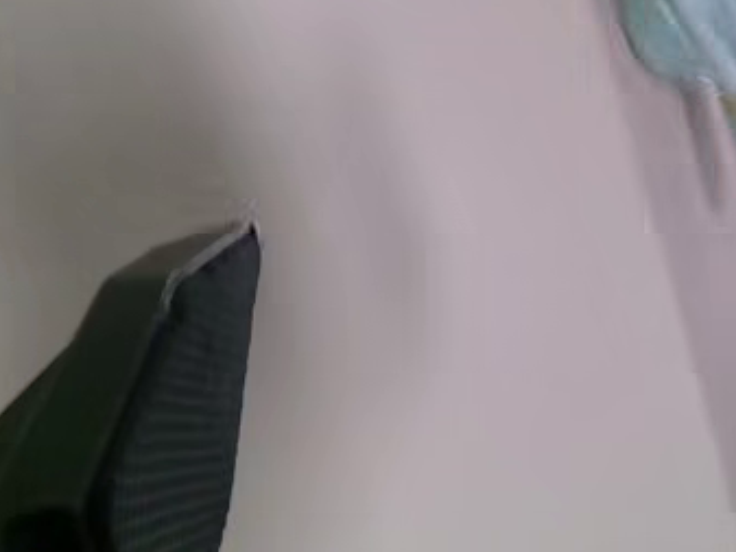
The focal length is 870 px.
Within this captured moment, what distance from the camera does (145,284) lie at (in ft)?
0.252

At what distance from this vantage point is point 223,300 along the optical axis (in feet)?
0.288

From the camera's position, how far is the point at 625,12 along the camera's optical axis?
0.402 metres

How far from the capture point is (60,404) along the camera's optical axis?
6.6 centimetres

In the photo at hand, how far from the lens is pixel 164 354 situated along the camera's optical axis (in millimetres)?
71

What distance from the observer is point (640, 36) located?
40.6 cm

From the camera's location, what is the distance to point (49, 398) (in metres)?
0.067

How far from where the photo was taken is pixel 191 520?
0.249 feet

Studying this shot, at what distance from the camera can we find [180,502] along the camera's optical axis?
7.3 centimetres

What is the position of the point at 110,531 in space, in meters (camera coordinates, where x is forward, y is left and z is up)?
(0.062, 0.018, -0.017)
